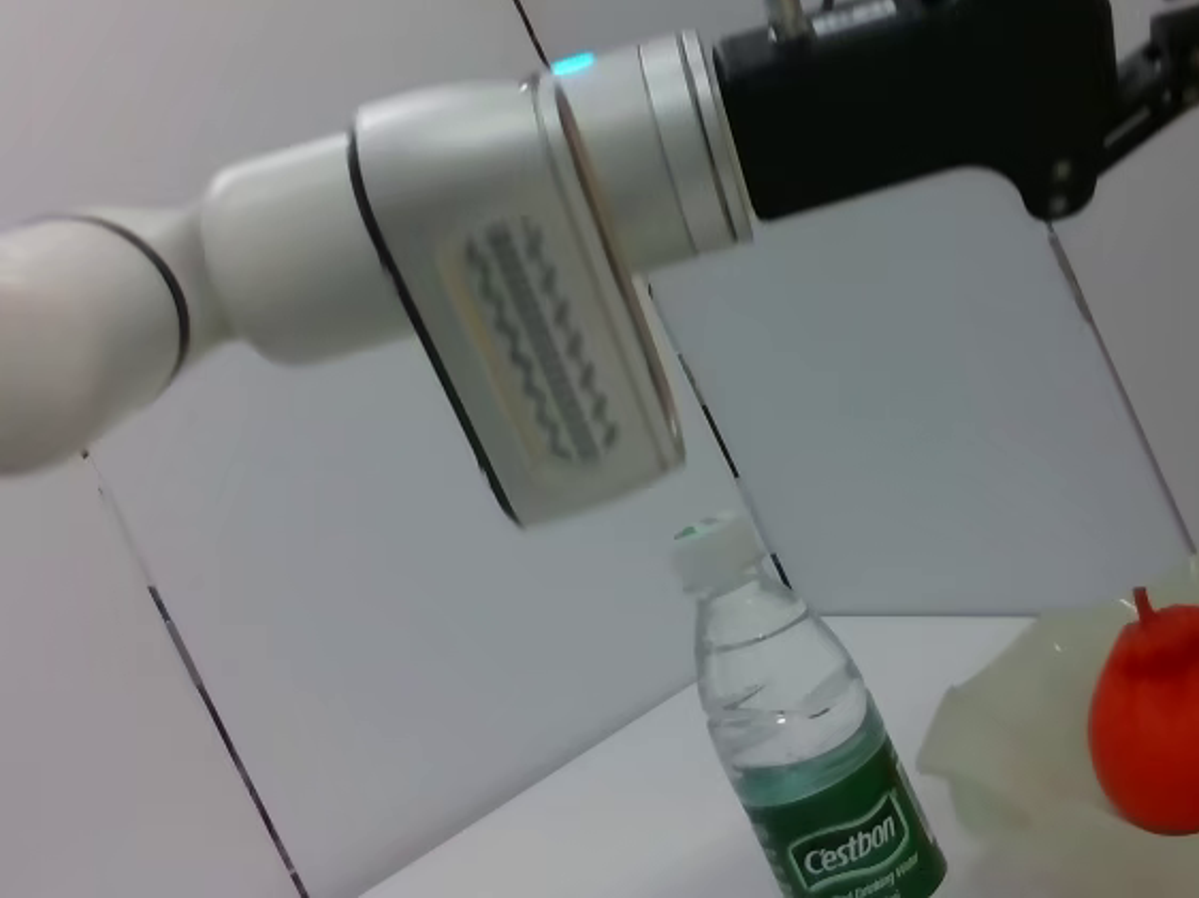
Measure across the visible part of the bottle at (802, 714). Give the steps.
Actual span ≈ 5.8 cm
Edges: (718, 752), (864, 687)
Span in pixels = √((864 − 718)² + (752 − 687)²) = 160 px
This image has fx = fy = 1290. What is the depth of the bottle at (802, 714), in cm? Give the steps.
Depth = focal length × actual span ÷ span in pixels = 1290 × 5.8 ÷ 160 = 46.8 cm
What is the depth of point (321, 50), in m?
0.896
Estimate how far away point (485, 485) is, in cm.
91.9
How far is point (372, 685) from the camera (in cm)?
87.2
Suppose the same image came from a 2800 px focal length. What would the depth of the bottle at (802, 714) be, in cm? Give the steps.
Depth = focal length × actual span ÷ span in pixels = 2800 × 5.8 ÷ 160 = 101.5 cm
